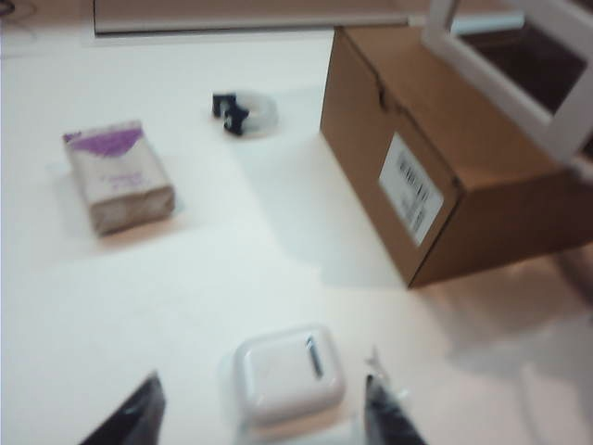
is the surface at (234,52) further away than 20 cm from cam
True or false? true
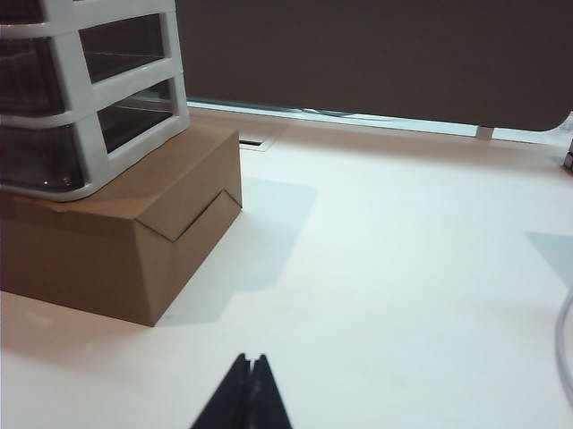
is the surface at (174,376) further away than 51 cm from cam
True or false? false
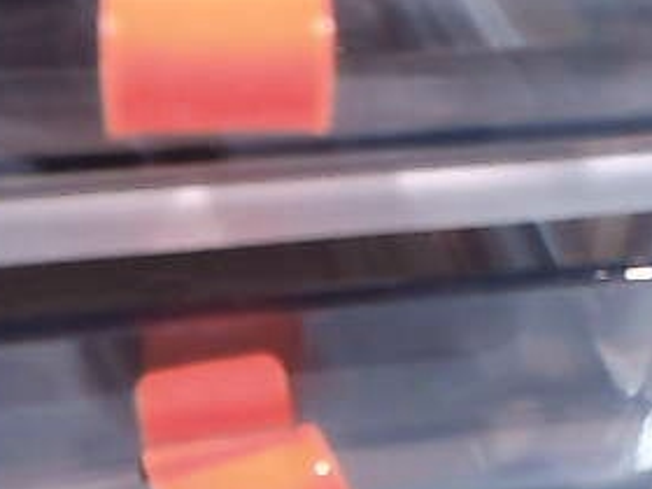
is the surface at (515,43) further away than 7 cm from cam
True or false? true
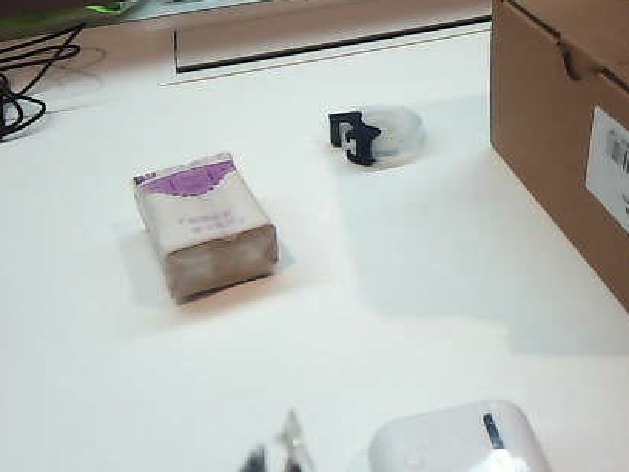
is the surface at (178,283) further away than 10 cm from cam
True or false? true
